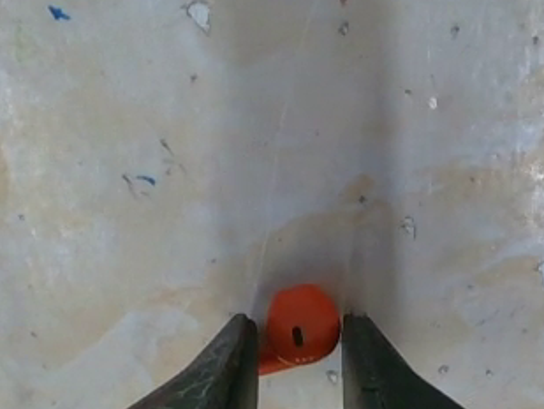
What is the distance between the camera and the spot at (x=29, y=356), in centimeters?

Around 16.4 centimeters.

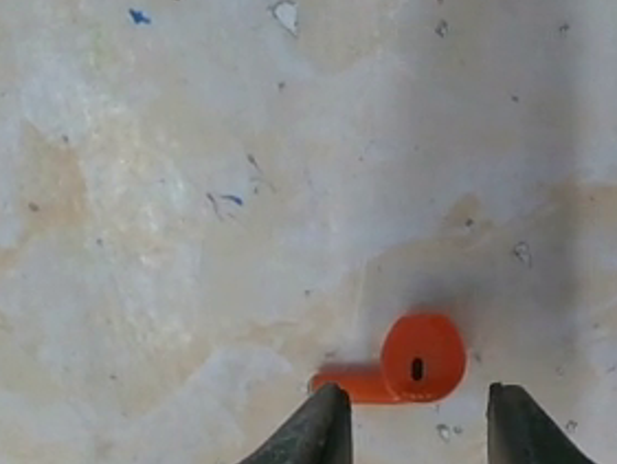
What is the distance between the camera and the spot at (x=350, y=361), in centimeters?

Around 16.7 centimeters.

